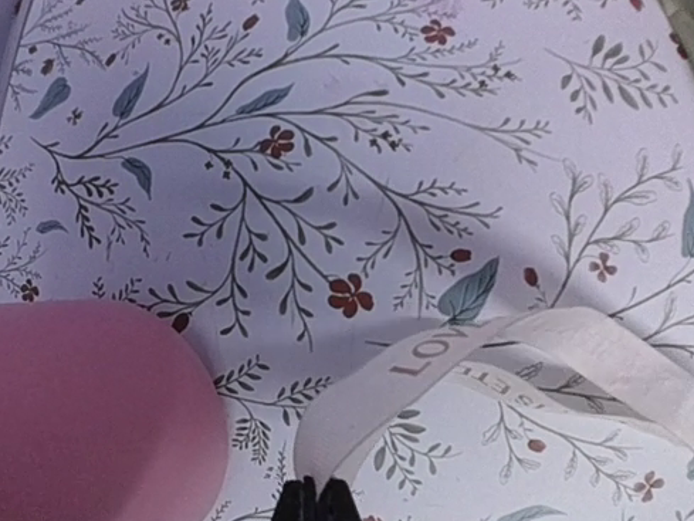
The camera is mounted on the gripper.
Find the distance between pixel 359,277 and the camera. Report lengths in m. 0.202 m.
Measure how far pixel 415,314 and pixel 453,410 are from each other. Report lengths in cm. 4.4 cm.
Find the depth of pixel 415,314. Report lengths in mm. 197 mm.
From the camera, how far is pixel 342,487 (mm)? 88 mm.
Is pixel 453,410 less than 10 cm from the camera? No.
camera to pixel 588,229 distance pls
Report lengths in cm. 18.8 cm.
